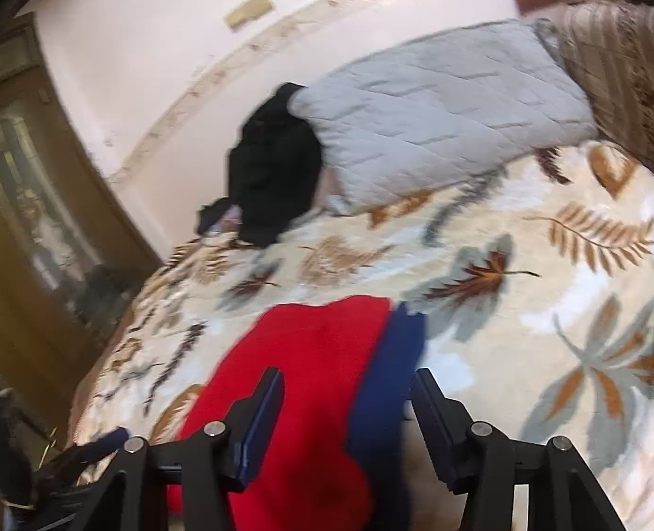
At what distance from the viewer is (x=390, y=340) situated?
0.702 feet

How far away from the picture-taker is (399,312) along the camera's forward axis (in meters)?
0.25

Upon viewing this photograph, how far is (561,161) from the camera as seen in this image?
332 mm

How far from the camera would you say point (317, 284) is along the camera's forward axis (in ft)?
1.40

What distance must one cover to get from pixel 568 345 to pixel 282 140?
746 mm

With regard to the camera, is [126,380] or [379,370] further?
[126,380]

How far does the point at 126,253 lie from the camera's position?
1.19 meters

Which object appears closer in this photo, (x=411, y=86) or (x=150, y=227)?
(x=411, y=86)

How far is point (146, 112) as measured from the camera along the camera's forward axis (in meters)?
0.96

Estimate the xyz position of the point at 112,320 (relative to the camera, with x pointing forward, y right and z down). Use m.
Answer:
(1.046, -0.996, 0.218)

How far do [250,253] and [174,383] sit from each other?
363 mm

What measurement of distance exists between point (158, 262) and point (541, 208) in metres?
1.57

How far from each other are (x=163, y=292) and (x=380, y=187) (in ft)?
2.30

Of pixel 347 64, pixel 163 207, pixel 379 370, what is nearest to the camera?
pixel 379 370

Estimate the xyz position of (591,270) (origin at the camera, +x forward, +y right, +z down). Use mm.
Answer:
(197, 263, -4)

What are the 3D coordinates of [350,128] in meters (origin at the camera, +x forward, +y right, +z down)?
(0.509, 0.041, -0.265)

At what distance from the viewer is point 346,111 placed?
20.15 inches

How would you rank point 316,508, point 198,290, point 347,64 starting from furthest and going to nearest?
point 198,290 → point 347,64 → point 316,508

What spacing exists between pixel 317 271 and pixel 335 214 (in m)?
0.17

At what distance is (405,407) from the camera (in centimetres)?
16.5

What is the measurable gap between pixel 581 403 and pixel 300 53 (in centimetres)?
103.7

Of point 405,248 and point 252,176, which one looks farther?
point 252,176

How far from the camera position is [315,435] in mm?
156
